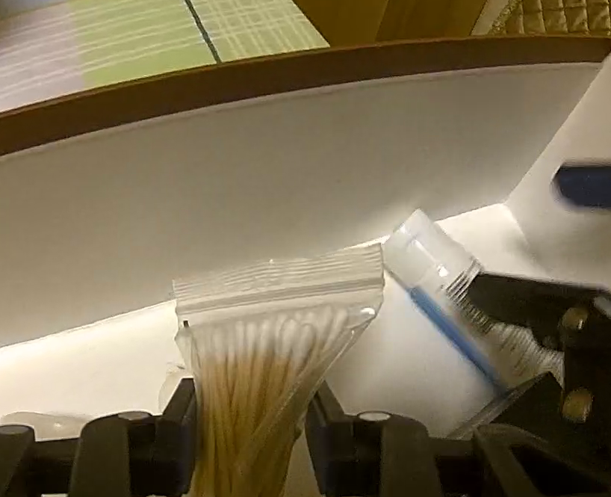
Guess how far pixel (29, 421) is from the lens. Roughly is fine.
=> It's roughly 7in from the lens.
Could you figure out which of the checked tablecloth @ (127, 4) and pixel (297, 209) is farther away?
=> The checked tablecloth @ (127, 4), by depth.
Which is nearest the camera out of pixel (488, 107) and pixel (199, 155)?
=> Pixel (199, 155) is closer.
Depth estimate for pixel (157, 317), please. Roughly is fine.
=> I'd say 9in.
Report the depth difference of pixel (466, 264) with respect to pixel (24, 461). Roughly is fine.
=> It's 6in deeper.
Compute the norm of the vector from the checked tablecloth @ (127, 4) to pixel (199, 155). Roughly is fine.
=> They're about 9in apart.
How far are pixel (157, 317) and pixel (297, 209) from each other? Roughly is fine.
=> About 3in apart.
